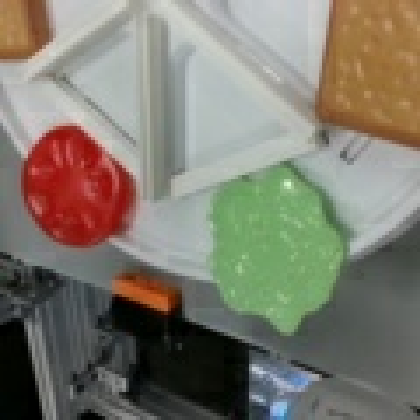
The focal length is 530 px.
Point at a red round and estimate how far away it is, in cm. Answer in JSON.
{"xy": [78, 197], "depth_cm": 28.4}
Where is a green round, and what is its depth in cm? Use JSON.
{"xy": [278, 257], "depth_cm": 23.1}
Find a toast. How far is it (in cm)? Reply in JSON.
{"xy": [372, 75], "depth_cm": 17.6}
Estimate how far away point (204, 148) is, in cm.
24.4
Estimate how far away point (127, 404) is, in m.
0.722
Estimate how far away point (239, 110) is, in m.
0.227
